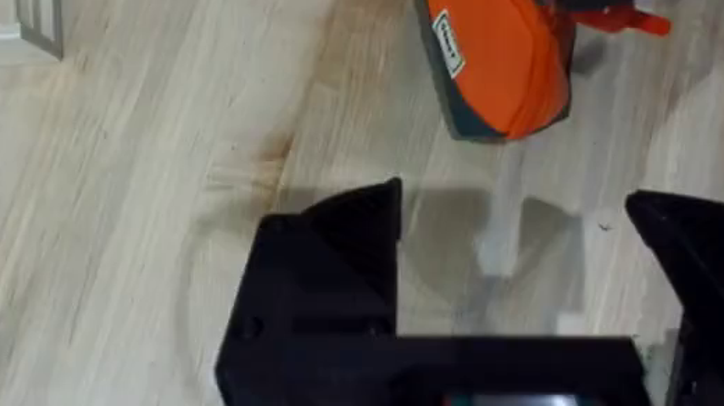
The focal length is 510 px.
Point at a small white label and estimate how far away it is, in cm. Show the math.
Position in the image: (454, 60)
Opposite edges: (439, 16), (458, 72)
Apparent span = sqrt((458 - 439)^2 + (72 - 16)^2) = 59 px
Physical span ≈ 3.5 cm
Distance from the camera = focal length * physical span / apparent span = 510 * 3.5 / 59 = 30.3 cm
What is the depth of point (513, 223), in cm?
34.8
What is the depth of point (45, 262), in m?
0.323
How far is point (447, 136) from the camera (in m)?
0.351
